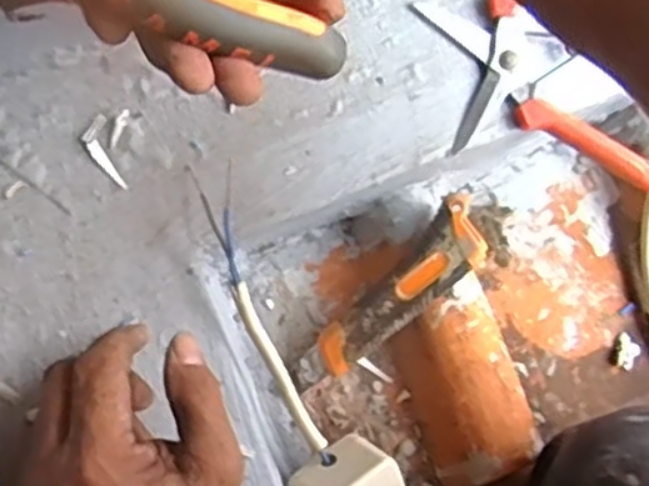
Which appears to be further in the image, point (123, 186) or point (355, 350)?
point (355, 350)

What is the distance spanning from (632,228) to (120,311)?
35.4cm

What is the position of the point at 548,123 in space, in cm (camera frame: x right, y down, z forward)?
(13.2, -7.1, 51.3)

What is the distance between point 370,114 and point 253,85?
221 mm

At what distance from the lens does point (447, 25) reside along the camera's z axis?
0.516 metres

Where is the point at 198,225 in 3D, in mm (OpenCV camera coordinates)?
(-73, -10, 481)

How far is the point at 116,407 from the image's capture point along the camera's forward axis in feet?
1.244

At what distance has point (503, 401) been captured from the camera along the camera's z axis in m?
0.533

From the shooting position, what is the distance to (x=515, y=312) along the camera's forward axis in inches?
22.88

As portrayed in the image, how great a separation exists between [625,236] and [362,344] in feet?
0.688

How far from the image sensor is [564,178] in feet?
1.974

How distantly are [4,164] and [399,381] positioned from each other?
28.1cm

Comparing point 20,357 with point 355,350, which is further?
point 355,350

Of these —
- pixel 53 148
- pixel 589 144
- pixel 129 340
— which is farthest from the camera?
pixel 589 144

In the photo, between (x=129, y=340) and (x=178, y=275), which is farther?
(x=178, y=275)

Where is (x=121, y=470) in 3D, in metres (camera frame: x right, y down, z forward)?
(-0.091, 0.102, 0.369)

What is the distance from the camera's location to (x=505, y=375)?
54.3 cm

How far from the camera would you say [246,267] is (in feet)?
1.813

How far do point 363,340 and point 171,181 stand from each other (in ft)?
0.507

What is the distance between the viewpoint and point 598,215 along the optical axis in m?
0.601

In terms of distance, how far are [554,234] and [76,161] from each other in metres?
0.326

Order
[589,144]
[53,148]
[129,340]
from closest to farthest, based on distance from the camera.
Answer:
1. [129,340]
2. [53,148]
3. [589,144]

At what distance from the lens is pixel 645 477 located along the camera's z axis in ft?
1.411
